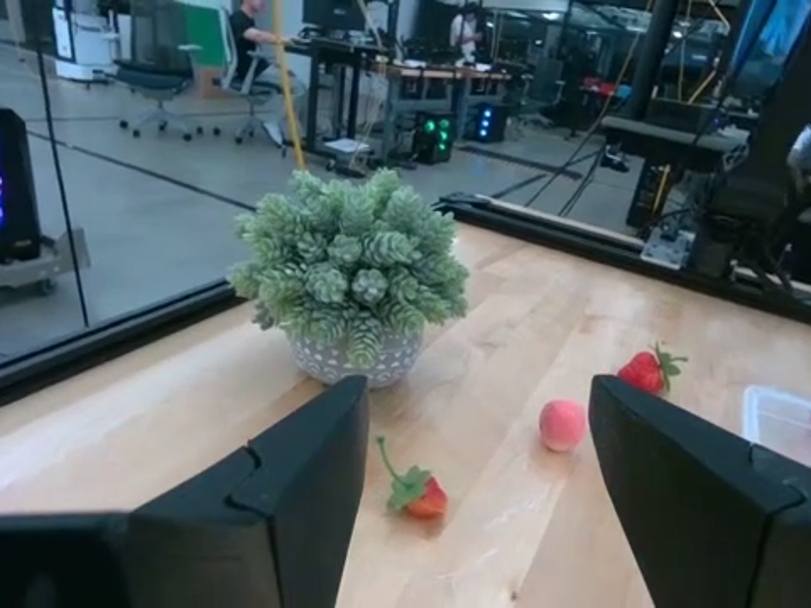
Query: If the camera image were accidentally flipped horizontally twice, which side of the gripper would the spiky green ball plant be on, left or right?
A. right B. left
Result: B
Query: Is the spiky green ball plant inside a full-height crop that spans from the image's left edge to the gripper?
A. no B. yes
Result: B
